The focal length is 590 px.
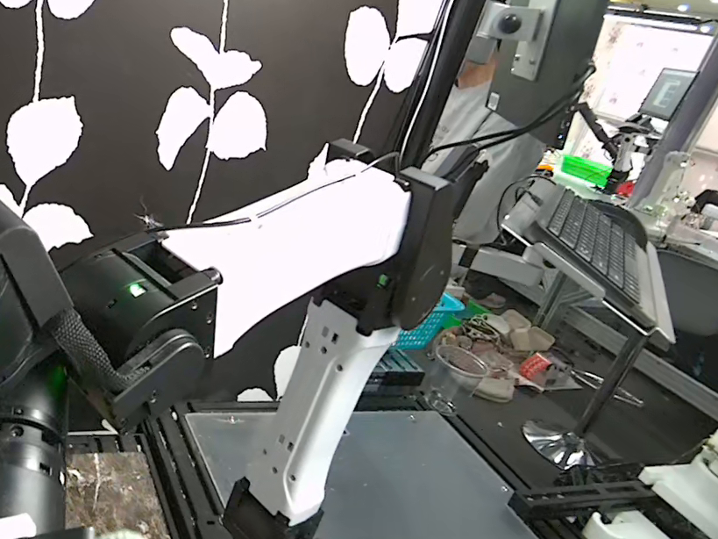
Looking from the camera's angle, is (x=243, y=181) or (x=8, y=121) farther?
(x=243, y=181)

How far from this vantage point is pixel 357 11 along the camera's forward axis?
74.6 cm

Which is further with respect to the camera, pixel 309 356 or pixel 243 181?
pixel 243 181

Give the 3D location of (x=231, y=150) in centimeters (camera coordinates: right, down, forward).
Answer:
(-15.9, -14.0, 73.0)

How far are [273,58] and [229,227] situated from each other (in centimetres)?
43.7

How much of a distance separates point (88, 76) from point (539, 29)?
1.790 ft

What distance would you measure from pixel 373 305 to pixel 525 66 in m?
0.511

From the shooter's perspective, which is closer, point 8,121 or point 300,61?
point 8,121

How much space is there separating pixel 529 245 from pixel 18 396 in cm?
60.6

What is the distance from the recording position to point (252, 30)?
2.239 feet

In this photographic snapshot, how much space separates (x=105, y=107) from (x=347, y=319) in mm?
371

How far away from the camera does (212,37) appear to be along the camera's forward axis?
659mm

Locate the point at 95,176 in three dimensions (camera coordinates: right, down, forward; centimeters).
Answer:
(-30.7, -10.5, 64.6)

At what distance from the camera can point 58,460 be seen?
22.8 cm

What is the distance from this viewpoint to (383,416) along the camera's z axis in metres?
1.041

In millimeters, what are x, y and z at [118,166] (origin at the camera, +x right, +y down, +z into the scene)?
(-281, -117, 656)

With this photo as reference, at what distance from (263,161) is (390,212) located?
0.393 meters

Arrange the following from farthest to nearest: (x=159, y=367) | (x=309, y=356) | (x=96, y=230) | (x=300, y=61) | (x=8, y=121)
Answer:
(x=300, y=61), (x=96, y=230), (x=8, y=121), (x=309, y=356), (x=159, y=367)

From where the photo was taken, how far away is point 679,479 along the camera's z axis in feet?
3.579

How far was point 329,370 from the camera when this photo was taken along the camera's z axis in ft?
1.598

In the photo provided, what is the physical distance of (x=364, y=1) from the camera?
0.744 meters

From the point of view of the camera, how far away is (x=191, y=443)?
0.786m

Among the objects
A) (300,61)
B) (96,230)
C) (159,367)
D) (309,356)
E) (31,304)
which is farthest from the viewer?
(300,61)
